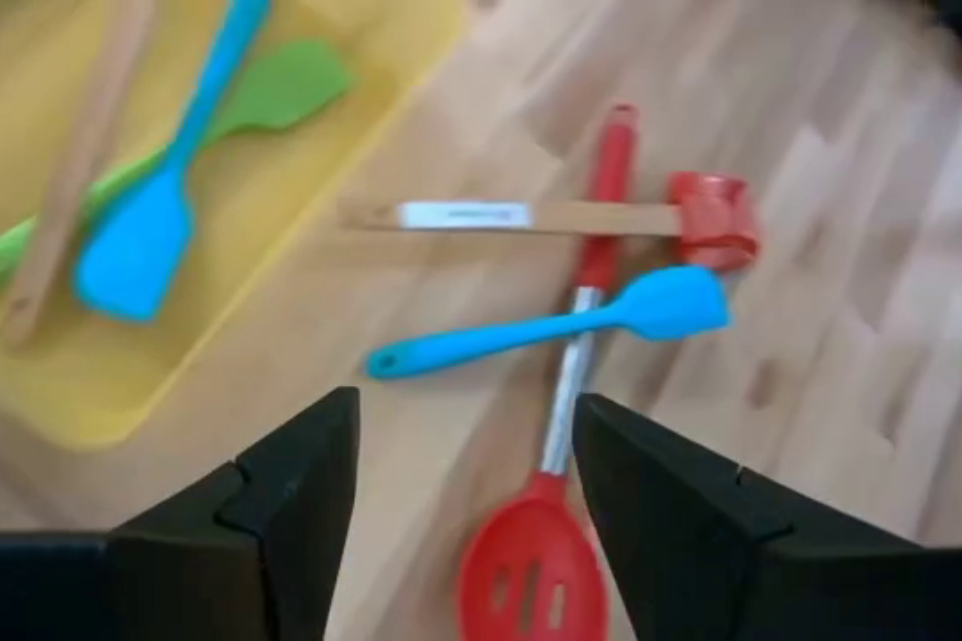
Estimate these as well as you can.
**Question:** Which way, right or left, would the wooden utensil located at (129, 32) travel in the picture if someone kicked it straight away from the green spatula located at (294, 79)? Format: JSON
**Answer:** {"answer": "left"}

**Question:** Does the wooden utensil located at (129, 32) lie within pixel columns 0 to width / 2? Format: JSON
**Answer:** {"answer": "yes"}

